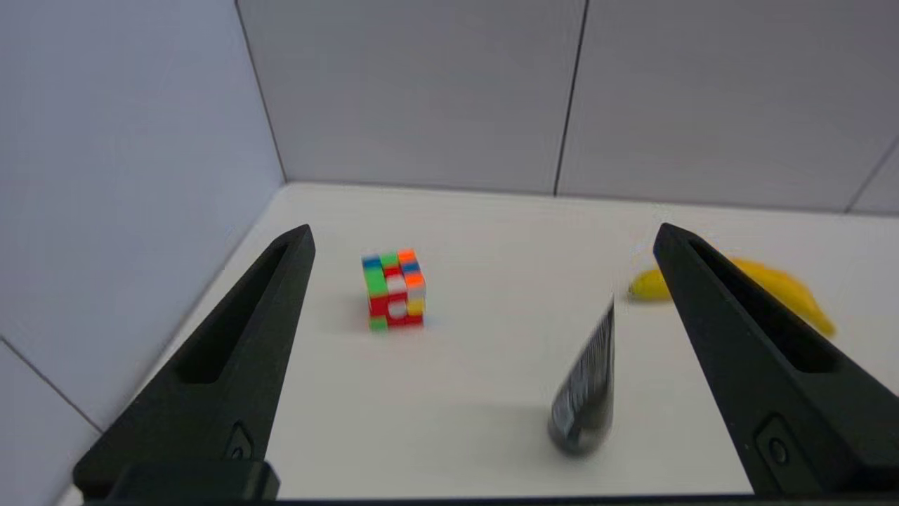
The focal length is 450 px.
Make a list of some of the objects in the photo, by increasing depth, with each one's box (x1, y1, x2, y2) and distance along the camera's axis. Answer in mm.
colorful rubik's cube: [362, 249, 426, 330]; 436 mm
yellow banana: [629, 258, 835, 337]; 485 mm

